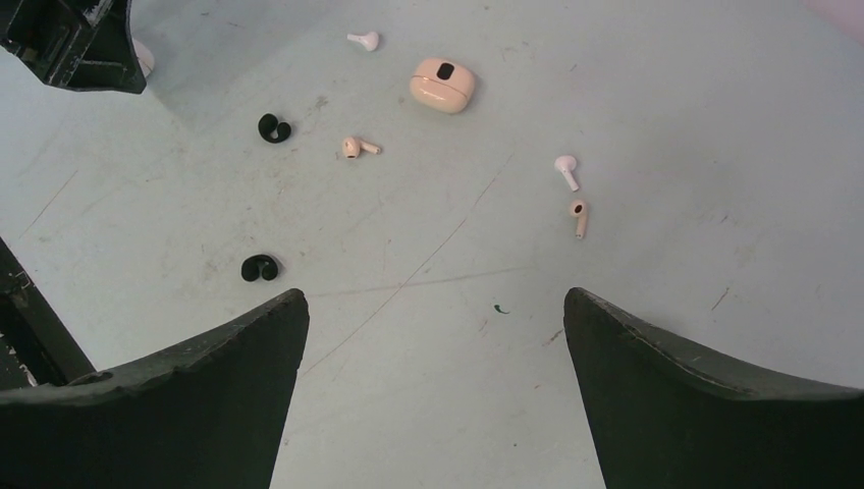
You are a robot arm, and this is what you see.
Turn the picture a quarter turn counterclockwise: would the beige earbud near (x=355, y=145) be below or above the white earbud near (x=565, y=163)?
below
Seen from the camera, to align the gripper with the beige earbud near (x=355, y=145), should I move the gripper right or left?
left
